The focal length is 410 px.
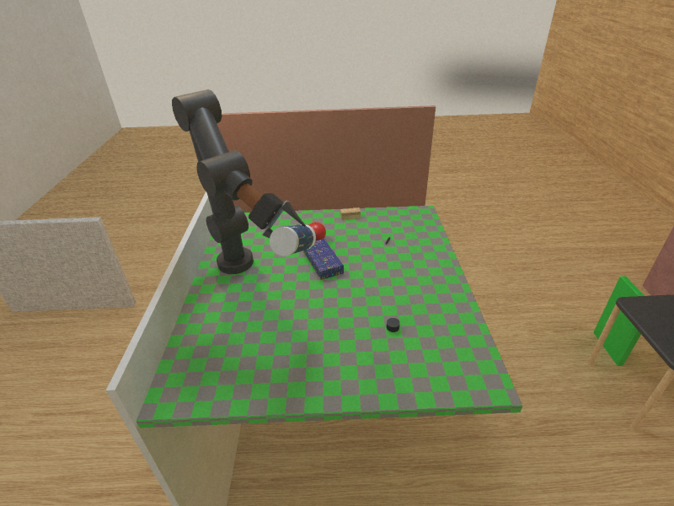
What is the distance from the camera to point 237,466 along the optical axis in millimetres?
1839

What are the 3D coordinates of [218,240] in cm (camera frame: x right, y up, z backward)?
(-39.1, 4.0, -136.0)

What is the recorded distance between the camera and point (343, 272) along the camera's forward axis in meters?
1.414

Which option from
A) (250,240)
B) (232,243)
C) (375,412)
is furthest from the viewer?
(250,240)

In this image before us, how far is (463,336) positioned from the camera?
3.830ft

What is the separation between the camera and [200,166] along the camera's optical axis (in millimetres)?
1067

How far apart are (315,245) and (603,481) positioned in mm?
1582

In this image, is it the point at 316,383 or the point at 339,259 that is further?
the point at 339,259

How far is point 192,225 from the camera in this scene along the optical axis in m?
1.445

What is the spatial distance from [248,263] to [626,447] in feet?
6.129

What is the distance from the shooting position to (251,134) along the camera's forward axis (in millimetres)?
1771

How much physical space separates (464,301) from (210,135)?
2.930ft

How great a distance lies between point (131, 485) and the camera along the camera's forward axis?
5.860 ft

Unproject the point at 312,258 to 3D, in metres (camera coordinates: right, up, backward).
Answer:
(-0.086, -0.019, -1.430)

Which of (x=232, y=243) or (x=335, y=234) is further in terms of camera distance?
(x=335, y=234)

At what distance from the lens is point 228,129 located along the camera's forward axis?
1.756 meters

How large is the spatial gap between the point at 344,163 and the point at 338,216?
0.928 feet

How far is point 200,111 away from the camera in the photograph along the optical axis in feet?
3.750

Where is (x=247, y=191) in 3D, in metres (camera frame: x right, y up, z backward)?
(-0.232, 0.158, -1.065)

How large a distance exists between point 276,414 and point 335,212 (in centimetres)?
95.9

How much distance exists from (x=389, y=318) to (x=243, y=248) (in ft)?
1.883

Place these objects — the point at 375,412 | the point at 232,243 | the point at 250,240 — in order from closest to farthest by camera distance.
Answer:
1. the point at 375,412
2. the point at 232,243
3. the point at 250,240

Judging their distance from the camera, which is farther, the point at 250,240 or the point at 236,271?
the point at 250,240
